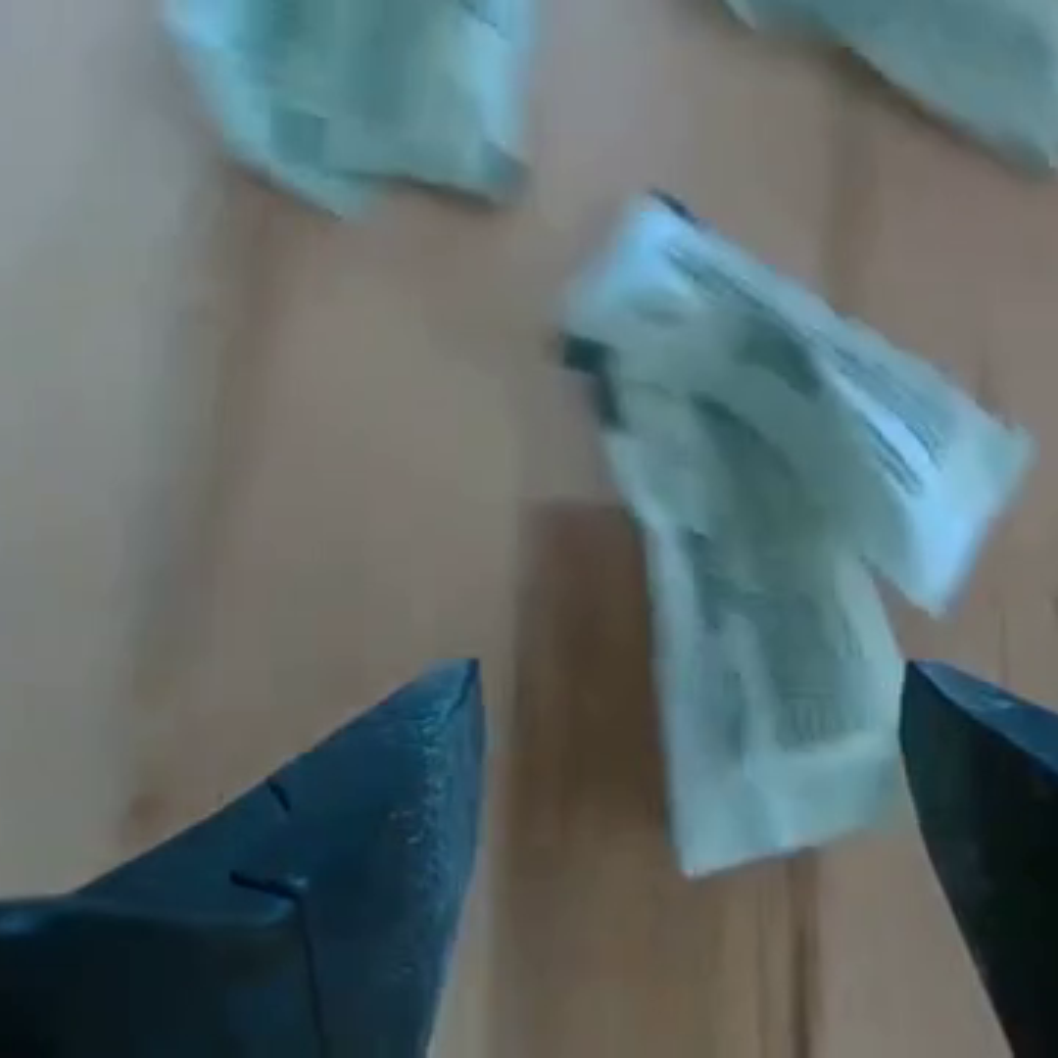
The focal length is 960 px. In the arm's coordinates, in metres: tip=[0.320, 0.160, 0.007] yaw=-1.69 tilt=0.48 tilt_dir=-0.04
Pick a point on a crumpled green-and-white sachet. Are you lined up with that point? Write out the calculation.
Crumpled green-and-white sachet: at (792, 562)
Spot straight below the gripper: (701, 691)
Gap right in the image ≈ 0.011 m
Gap up in the image ≈ 0.015 m
Image right, in the arm's axes = (cos(yaw), sin(yaw)) = (cos(-1.69), sin(-1.69)) = (-0.119, -0.993)
Image up, in the arm's axes = (-sin(yaw), cos(yaw)) = (0.993, -0.119)
Move = gap right × image right + gap up × image up = 0.011 × (-0.119, -0.993) + 0.015 × (0.993, -0.119) = (0.014, -0.013) m
Goal = tip + move = (0.320, 0.160) + (0.014, -0.013) = (0.334, 0.147) m
Length of the move = √(0.014² + (-0.013)²) = 0.019 m
Lined up (within 0.02 m)? 0.019 < 0.02, so yes
